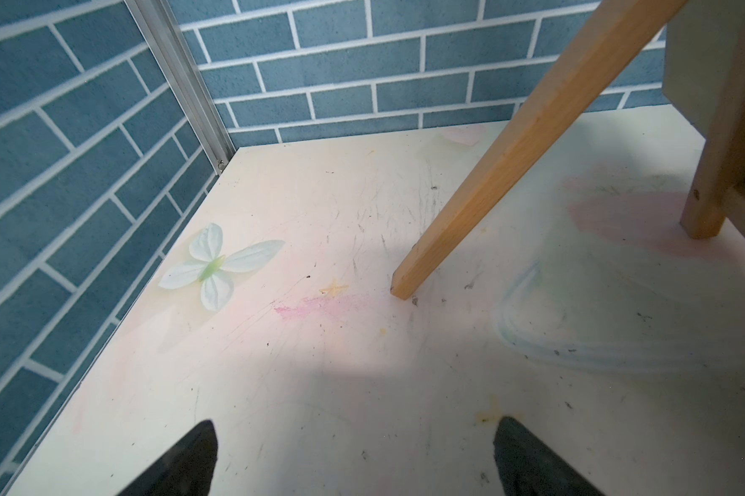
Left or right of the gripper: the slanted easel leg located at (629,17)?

Right

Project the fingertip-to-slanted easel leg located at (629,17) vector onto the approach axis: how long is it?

About 4.0 centimeters

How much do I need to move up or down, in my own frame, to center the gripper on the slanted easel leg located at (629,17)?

11.0 centimeters up

